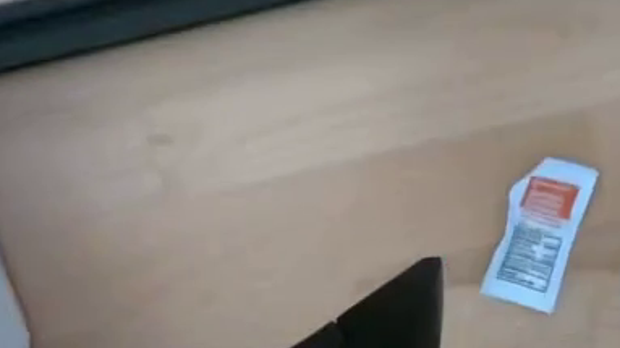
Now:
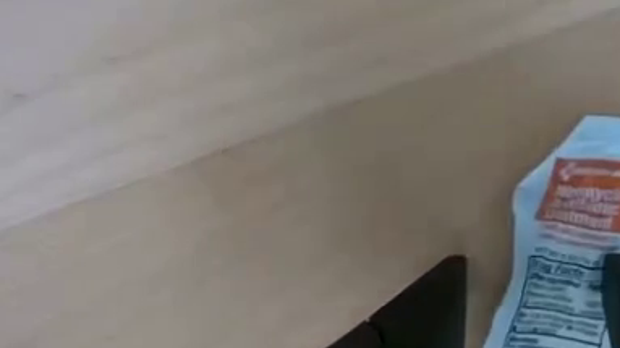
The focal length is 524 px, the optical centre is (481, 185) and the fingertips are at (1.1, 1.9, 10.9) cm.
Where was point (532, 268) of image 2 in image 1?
[516, 232]
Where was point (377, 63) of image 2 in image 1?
[450, 124]
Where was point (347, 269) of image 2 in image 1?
[423, 224]
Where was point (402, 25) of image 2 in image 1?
[464, 108]
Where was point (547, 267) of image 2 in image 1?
[524, 232]
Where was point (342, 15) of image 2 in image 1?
[438, 101]
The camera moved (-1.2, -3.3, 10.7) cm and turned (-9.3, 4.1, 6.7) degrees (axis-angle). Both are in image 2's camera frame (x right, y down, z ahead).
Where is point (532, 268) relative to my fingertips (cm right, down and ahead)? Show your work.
Match in image 1: (516, 232)
Lens distortion: small
Without the rotation = (516, 232) rotated by (9.3, -4.1, -6.7) degrees = (479, 145)
Parallax in y = 145 - 268 = -123 px
Pixels from centre = 145 - 185 = -40 px
Depth = (focal length * move down - pixels from centre * move ahead) / parallax = (524 * (-3.3) - (-40) * 10.7) / (-123) = (-1729.2 - (-428)) / (-123) = -1301.2 / (-123) = 10.6 cm
Right of the camera = (x - centre x) * depth / focal length = (532 - 481) * 10.6 / 524 = 1.0 cm
Down from the camera = (y - centre y) * depth / focal length = (268 - 185) * 10.6 / 524 = 1.7 cm
Offset = (right, down, depth) - fingertips = (1.0, 1.7, 10.6) - (1.1, 1.9, 10.9) = (-0.1, -0.2, -0.3) cm
Would the fingertips close on that exact spot? yes
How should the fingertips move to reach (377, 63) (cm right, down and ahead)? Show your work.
Match in image 1: (450, 124)
Lens distortion: small, but the parallax is too slight for a reliable depth
Estimated depth ≈ 9.4 cm
Right of the camera = (x - centre x) * depth / focal length = (377 - 481) * 9.4 / 524 = -1.9 cm
Down from the camera = (y - centre y) * depth / focal length = (63 - 185) * 9.4 / 524 = -2.2 cm
Offset = (right, down, depth) - fingertips = (-1.9, -2.2, 9.4) - (1.1, 1.9, 10.9) = (-3.0, -4.1, -1.5) cm
Would the fingertips close on that exact spot? no
